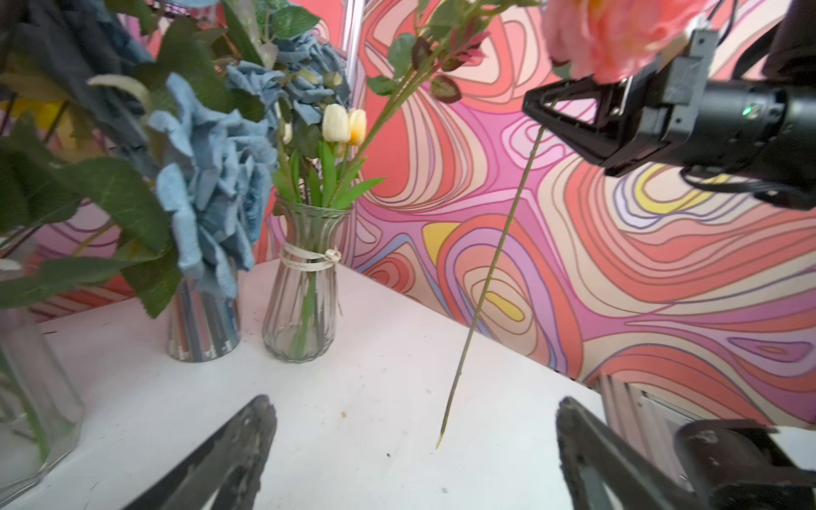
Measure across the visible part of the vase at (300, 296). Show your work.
Actual span ≈ 21.0 cm
Opposite edges: (292, 362), (313, 206)
Span in pixels = √((313 − 292)² + (362 − 206)²) = 157 px
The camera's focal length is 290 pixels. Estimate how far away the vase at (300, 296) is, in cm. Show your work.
Depth = focal length × actual span / span in pixels = 290 × 21.0 / 157 = 38.8 cm
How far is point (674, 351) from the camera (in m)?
0.51
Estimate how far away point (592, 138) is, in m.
0.23
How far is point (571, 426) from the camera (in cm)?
8.3
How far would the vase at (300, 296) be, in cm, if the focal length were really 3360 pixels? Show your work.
Depth = focal length × actual span / span in pixels = 3360 × 21.0 / 157 = 449.4 cm
